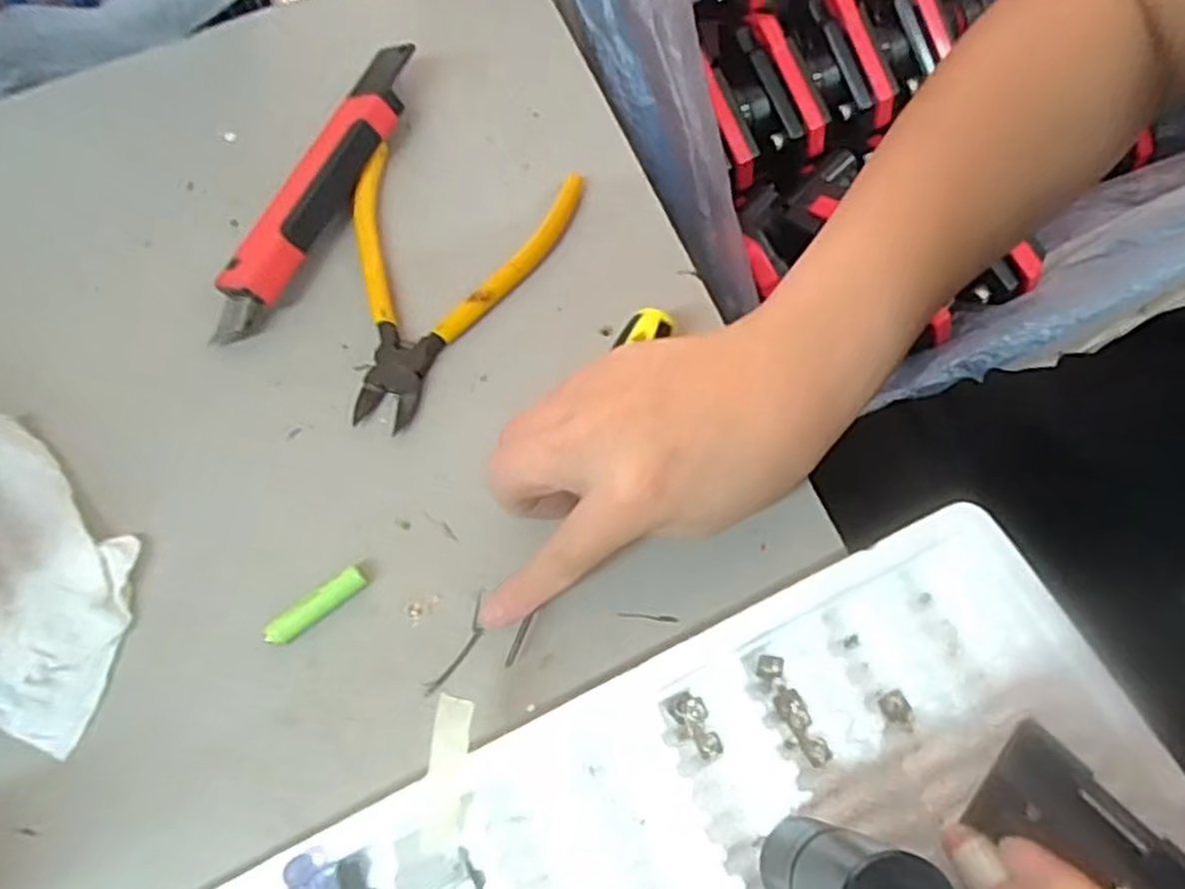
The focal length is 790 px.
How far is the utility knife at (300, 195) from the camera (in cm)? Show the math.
Edges: (410, 59), (215, 329)
Actual size across the view ≈ 15.9 cm
Size in the image = √((410 − 215)² + (329 − 59)²) = 333 px
Depth = focal length × actual size / size in the image = 790 × 15.9 / 333 = 37.7 cm
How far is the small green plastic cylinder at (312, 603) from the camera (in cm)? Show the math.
Edges: (265, 642), (365, 572)
Actual size across the view ≈ 4.9 cm
Size in the image = √((365 − 265)² + (642 − 572)²) = 122 px
Depth = focal length × actual size / size in the image = 790 × 4.9 / 122 = 31.7 cm
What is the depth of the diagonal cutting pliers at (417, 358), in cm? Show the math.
Edges: (377, 150), (377, 408)
Actual size across the view ≈ 12.0 cm
Size in the image = 408 − 150 = 258 px
Depth = focal length × actual size / size in the image = 790 × 12.0 / 258 = 36.7 cm
